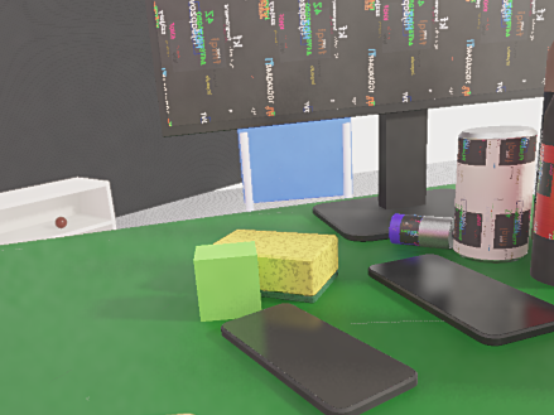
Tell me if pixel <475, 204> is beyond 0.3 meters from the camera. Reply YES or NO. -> YES
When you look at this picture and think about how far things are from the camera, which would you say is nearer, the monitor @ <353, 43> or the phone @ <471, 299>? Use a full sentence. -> Measured from the camera, the closer of the monitor @ <353, 43> and the phone @ <471, 299> is the phone.
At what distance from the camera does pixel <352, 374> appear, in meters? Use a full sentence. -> Looking through the camera, pixel <352, 374> is about 0.311 meters away.
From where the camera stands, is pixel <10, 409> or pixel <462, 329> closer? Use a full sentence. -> Measured from the camera, the closer of pixel <10, 409> and pixel <462, 329> is pixel <10, 409>.
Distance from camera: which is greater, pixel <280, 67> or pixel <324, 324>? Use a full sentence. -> When pixel <280, 67> and pixel <324, 324> are compared by camera distance, the farther is pixel <280, 67>.
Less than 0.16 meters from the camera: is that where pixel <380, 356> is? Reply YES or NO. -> NO
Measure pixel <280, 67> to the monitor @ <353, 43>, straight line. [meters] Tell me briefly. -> Straight-line distance, pixel <280, 67> to the monitor @ <353, 43>: 0.090 meters.
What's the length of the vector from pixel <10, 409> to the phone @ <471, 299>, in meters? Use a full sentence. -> Measured in 3D, the distance from pixel <10, 409> to the phone @ <471, 299> is 0.341 meters.
